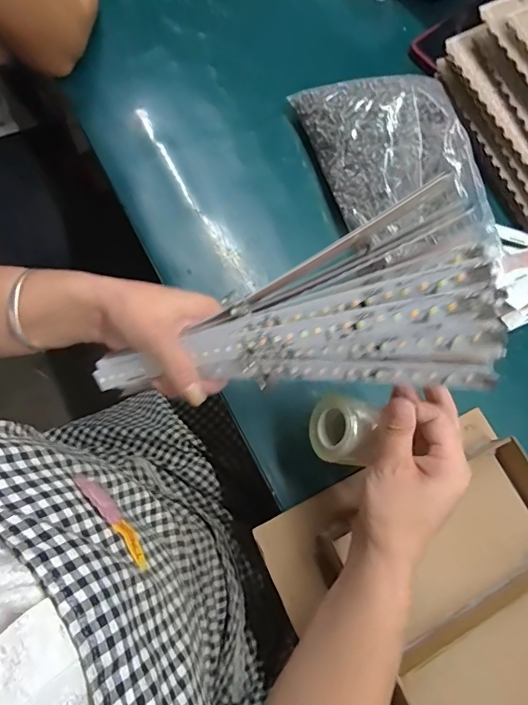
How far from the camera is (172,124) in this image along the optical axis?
1.703ft

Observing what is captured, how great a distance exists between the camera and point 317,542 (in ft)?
1.310

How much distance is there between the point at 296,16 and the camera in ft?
1.990

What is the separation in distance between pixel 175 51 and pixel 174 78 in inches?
1.53

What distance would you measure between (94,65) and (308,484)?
1.739 ft

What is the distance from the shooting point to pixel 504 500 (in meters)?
0.451

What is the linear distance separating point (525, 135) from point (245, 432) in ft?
1.465

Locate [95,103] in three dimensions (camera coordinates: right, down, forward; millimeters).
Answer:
(-192, -284, 514)

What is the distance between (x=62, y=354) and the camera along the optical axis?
3.712ft

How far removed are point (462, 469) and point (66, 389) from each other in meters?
1.047

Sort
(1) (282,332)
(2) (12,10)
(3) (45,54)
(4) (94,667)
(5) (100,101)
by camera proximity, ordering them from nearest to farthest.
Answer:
(4) (94,667) → (1) (282,332) → (2) (12,10) → (3) (45,54) → (5) (100,101)

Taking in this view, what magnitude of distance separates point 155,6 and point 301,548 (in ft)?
2.110

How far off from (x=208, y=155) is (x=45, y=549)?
448 mm

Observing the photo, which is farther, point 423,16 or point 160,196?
point 423,16

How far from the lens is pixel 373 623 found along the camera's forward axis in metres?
0.299

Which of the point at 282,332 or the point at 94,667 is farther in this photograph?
the point at 282,332

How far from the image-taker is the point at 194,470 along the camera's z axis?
1.634ft

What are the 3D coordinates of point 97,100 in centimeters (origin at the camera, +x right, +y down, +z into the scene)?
(-19.0, -28.8, 51.3)

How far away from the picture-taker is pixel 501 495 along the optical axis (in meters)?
0.454

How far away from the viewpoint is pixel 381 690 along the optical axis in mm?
290

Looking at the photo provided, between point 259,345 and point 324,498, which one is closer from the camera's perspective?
point 259,345

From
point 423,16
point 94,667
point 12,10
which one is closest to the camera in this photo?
point 94,667

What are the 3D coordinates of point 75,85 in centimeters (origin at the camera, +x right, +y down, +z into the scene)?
(-21.7, -30.7, 51.7)
